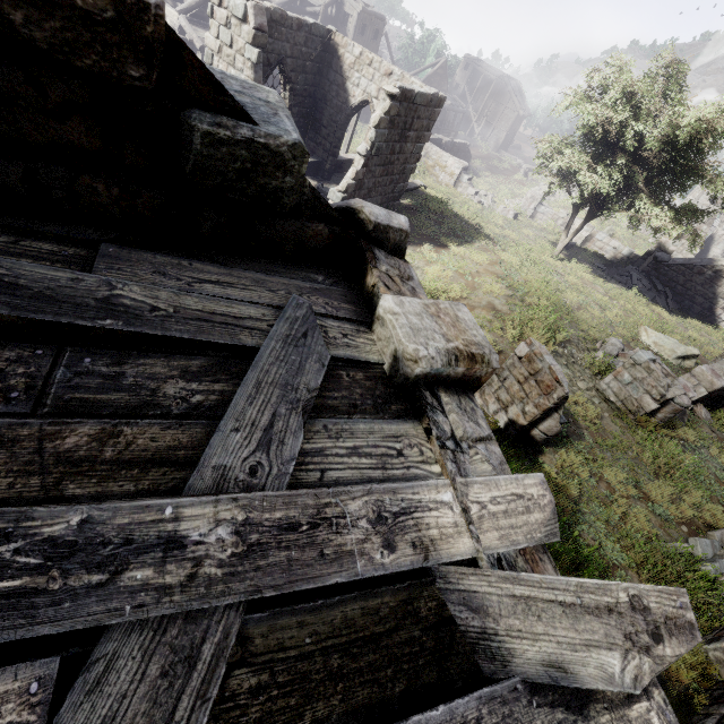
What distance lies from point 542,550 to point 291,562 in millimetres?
1478

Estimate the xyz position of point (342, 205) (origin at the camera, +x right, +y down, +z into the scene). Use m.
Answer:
(-0.16, -1.28, 2.97)

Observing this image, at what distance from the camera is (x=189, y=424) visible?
1641 mm

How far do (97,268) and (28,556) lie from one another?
1.49 meters

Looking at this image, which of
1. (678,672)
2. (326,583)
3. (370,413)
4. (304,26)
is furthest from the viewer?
(304,26)

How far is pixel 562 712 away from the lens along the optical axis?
4.59 ft

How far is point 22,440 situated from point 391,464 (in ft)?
5.06

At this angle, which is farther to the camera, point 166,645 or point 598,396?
point 598,396

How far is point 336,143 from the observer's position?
1675 centimetres

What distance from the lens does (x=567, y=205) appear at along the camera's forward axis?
120 feet

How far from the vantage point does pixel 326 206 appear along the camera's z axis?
2.58 m

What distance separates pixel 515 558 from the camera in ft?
6.04

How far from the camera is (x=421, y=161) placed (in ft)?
97.0

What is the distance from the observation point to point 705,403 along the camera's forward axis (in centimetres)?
1212

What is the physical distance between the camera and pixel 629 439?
29.0 ft

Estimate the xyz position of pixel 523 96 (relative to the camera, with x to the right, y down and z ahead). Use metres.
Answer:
(26.77, -44.06, 60.12)

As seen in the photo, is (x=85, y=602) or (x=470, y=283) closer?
(x=85, y=602)

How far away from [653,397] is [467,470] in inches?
392

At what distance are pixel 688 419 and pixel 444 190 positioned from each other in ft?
65.5

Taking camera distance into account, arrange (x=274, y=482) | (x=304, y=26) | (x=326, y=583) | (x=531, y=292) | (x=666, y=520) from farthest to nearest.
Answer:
(x=304, y=26) > (x=531, y=292) > (x=666, y=520) > (x=274, y=482) > (x=326, y=583)

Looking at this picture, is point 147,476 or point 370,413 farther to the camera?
point 370,413

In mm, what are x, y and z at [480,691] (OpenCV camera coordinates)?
(434, 1212, 1330)

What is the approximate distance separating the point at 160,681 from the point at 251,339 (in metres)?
1.43
